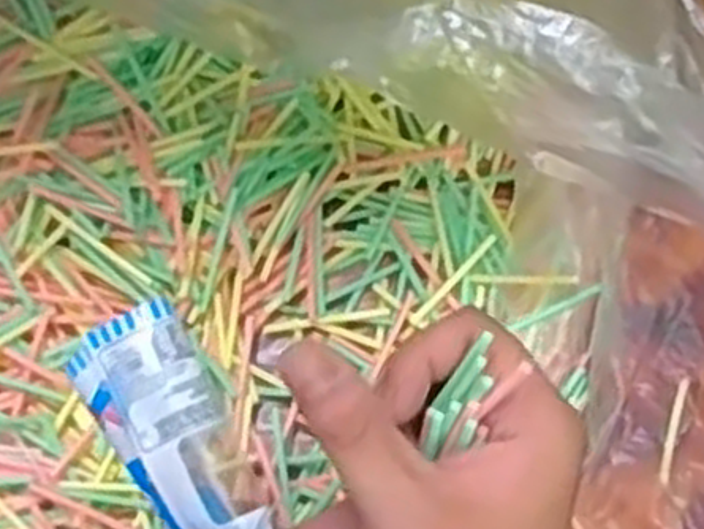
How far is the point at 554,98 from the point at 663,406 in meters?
0.205

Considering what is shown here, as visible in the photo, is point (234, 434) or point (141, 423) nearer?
point (141, 423)

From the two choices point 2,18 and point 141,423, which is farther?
point 2,18

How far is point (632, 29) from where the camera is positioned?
433mm

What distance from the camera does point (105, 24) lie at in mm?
564

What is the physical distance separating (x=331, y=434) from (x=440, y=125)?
10.86 inches

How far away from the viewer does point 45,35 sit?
0.561 metres

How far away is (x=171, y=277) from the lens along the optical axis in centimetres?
54.6

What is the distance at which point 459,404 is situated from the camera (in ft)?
1.134

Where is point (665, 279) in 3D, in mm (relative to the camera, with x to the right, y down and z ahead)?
(151, 7, 560)

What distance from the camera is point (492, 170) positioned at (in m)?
0.577

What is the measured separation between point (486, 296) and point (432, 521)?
23.2 centimetres

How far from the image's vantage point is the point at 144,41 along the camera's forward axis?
0.564m

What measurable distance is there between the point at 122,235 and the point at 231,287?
0.188 ft

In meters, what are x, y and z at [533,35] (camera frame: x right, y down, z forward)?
(0.063, -0.078, 0.401)

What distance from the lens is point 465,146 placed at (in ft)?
1.892

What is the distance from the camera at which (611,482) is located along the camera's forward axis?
0.537 meters

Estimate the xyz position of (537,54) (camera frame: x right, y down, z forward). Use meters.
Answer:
(0.064, -0.072, 0.402)

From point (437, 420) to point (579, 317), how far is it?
214 mm

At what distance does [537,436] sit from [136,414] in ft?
0.404
